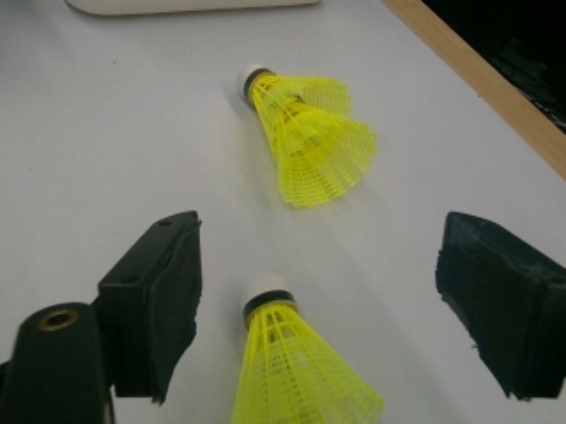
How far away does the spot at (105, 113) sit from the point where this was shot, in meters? 0.249 m
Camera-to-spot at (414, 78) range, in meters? 0.353 m
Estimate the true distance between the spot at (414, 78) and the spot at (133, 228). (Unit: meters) 0.281 m
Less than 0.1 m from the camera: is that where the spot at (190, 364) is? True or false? false
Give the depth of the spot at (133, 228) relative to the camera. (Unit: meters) 0.213 m
